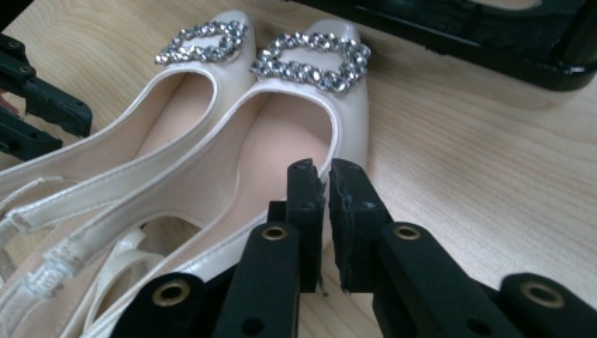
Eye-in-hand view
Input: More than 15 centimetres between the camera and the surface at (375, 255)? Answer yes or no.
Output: No.
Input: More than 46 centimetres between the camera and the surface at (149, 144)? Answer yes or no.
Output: No.
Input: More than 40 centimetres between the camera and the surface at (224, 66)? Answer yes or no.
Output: No.
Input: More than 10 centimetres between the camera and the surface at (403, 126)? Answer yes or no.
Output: Yes.
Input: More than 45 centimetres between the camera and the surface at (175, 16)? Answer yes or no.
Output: No.
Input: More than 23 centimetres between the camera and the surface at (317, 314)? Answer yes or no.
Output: No.
